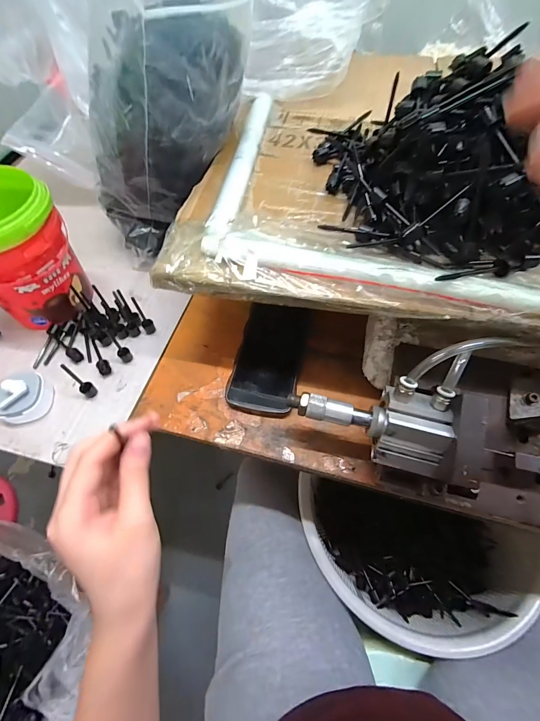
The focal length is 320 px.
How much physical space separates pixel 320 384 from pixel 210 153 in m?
0.318

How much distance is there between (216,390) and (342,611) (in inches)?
13.06

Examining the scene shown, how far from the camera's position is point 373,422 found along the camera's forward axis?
28.5 centimetres

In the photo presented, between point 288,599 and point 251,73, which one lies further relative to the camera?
point 251,73

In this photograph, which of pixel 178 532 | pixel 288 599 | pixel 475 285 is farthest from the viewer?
pixel 178 532

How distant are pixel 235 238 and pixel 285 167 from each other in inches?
6.32

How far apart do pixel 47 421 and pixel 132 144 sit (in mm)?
324

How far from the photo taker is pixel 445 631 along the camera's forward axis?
42.8 cm

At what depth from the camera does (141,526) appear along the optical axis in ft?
0.692

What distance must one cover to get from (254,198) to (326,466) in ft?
0.983

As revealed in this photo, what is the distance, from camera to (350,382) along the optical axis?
15.07 inches

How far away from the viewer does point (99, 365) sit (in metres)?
0.393

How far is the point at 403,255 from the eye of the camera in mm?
303

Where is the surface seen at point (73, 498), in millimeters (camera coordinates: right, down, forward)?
(-121, 85, 197)

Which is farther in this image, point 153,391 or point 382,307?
point 153,391

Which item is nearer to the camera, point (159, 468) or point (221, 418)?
point (221, 418)

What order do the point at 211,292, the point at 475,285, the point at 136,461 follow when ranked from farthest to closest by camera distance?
the point at 211,292 → the point at 475,285 → the point at 136,461

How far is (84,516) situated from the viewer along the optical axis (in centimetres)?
19.9

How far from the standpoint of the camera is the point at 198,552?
96.2 centimetres

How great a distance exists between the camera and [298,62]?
0.434 meters

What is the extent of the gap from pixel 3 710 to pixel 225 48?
965 millimetres

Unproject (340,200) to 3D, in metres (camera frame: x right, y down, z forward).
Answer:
(0.078, -0.175, 0.351)

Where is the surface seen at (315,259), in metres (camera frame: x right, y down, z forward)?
(0.041, -0.090, 0.287)
